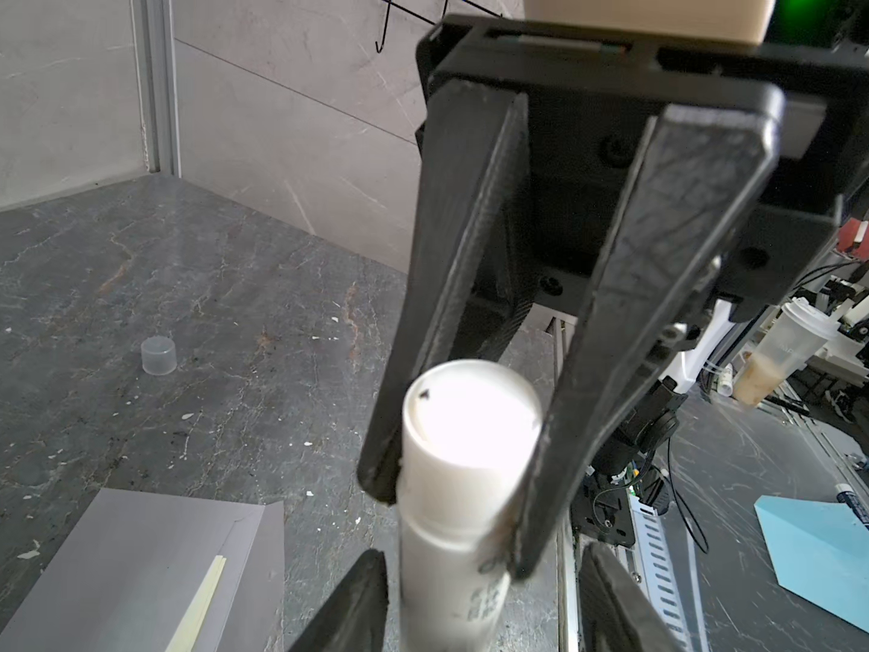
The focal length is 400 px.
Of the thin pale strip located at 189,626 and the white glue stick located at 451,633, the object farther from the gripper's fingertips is the thin pale strip.
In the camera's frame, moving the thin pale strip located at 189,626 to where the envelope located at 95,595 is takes 2.2 inches to the left, 0.8 inches up and 0.2 inches back.
